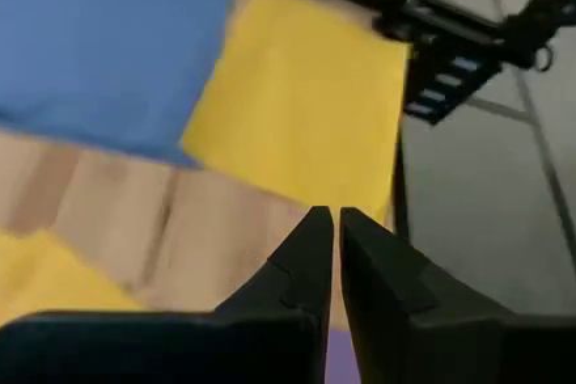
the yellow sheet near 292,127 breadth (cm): 23.0
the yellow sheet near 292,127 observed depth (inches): 18.6
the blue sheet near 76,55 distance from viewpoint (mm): 420
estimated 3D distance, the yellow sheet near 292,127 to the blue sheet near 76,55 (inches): 9.2
